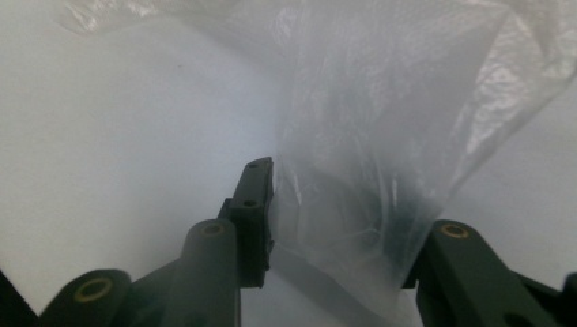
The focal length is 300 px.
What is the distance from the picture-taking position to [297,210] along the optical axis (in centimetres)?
9.7

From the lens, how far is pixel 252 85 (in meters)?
0.12

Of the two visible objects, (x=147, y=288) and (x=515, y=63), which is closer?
(x=147, y=288)

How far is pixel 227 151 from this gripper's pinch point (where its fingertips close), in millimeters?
36

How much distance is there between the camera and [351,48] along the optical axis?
0.405 ft

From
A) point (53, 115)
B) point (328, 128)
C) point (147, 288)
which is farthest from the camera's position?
point (53, 115)

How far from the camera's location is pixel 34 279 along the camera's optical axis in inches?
4.45

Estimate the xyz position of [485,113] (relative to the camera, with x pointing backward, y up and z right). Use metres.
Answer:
(-0.110, 0.019, 0.074)

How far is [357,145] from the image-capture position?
0.333 ft

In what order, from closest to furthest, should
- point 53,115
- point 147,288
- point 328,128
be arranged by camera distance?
point 147,288 < point 328,128 < point 53,115

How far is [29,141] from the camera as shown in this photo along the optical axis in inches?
5.08

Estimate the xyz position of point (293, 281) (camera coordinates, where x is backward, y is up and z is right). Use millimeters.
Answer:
(-89, -36, 2)

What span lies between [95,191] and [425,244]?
0.12 metres

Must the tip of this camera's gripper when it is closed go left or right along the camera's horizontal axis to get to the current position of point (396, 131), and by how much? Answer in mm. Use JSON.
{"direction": "right", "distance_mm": 29}

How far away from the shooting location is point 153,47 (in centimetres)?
14.7

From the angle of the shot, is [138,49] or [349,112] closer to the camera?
[349,112]

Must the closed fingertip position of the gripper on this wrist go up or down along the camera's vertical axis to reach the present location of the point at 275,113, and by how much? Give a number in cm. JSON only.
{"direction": "up", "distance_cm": 2.6}

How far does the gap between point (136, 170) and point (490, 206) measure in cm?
13.3

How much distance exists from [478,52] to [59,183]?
0.18 metres

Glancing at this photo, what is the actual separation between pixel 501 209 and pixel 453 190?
1.8 cm

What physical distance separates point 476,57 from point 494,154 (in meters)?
0.04

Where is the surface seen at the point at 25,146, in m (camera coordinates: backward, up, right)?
(-0.128, 0.007, -0.115)

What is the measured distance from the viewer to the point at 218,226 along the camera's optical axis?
0.07 m

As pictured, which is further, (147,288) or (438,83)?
(438,83)

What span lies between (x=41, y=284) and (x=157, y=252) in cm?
4.6

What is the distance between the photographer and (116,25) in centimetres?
15.3

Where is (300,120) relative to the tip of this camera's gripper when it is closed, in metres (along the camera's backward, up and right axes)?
(0.000, 0.023, -0.004)
